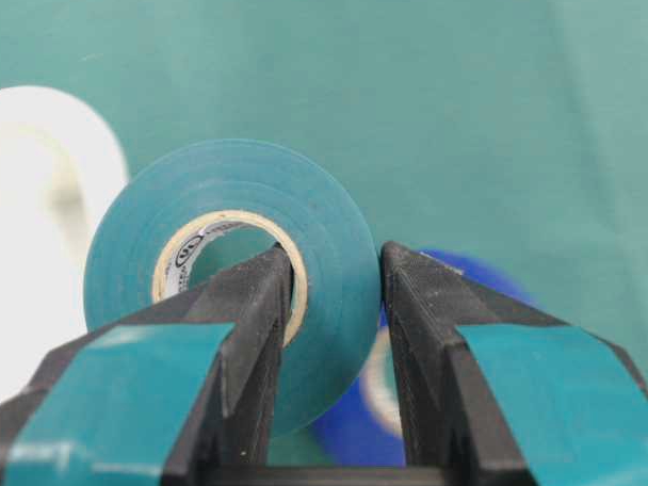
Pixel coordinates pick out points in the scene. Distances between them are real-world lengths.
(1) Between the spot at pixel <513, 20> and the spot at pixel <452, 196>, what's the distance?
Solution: 2.3in.
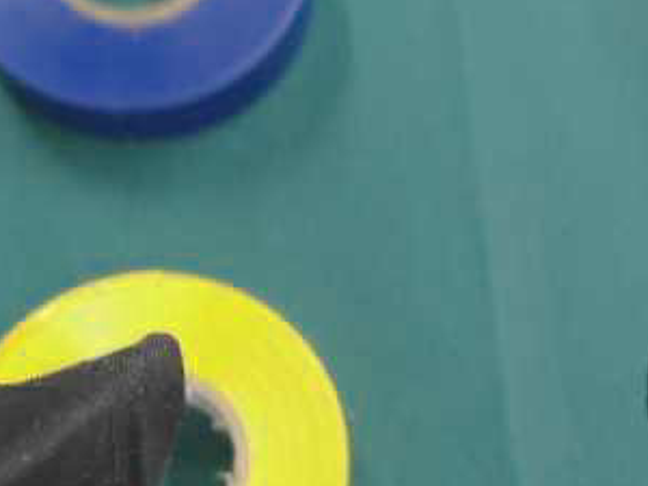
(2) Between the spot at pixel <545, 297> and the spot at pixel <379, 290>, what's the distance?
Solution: 1.4in.
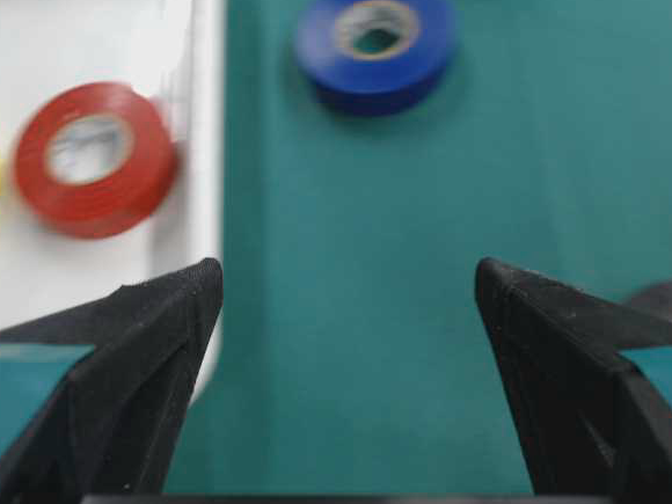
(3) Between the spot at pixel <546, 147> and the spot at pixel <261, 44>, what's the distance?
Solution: 5.9in.
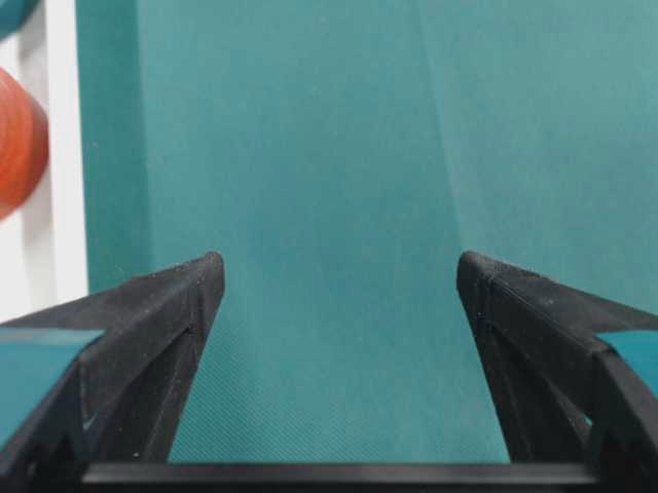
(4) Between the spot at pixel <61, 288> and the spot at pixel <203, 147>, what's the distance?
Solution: 3.4in.
